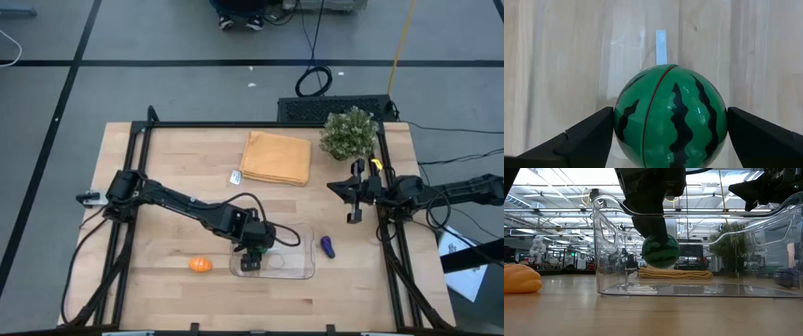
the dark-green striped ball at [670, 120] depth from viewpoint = 8.5 centimetres.
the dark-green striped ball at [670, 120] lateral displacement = Left by 0.3 centimetres.
